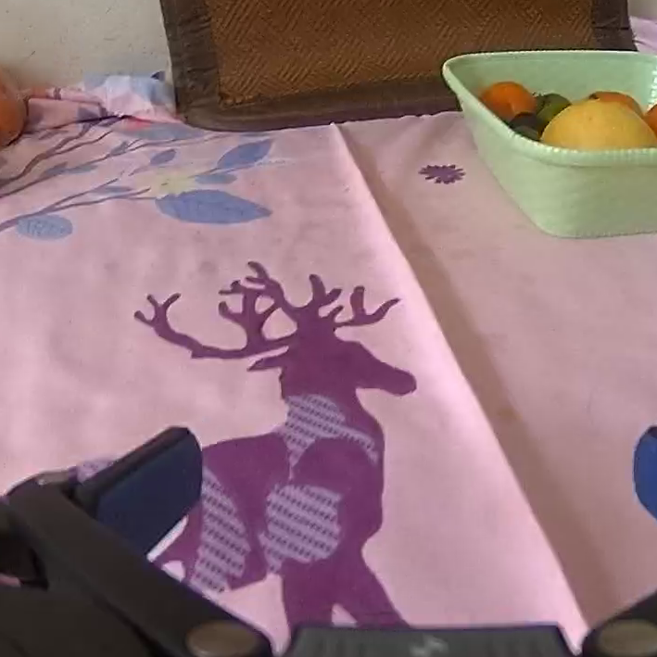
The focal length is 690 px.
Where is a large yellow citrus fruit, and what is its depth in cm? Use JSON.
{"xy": [592, 122], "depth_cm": 31.9}
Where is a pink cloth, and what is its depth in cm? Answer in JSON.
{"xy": [427, 457], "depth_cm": 22.3}
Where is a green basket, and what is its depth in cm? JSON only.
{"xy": [572, 194], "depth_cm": 31.4}
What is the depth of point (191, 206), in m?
0.364
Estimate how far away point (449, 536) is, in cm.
19.8
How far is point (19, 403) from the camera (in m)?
0.233
